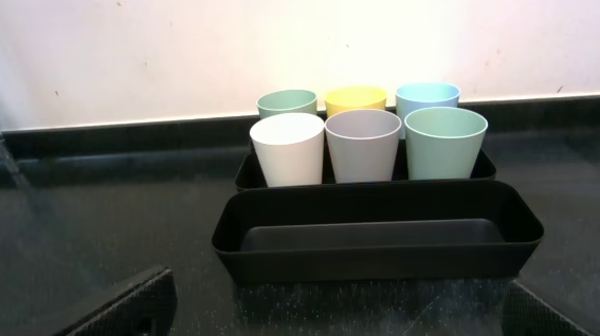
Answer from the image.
Physically, between the green cup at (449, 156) and the black tray at (397, 229), the wider object is the black tray.
To bring the black tray at (397, 229) to the horizontal middle of the image, push it to the left.
Looking at the image, the black tray at (397, 229) is positioned relative to the green cup in this vertical direction: down.
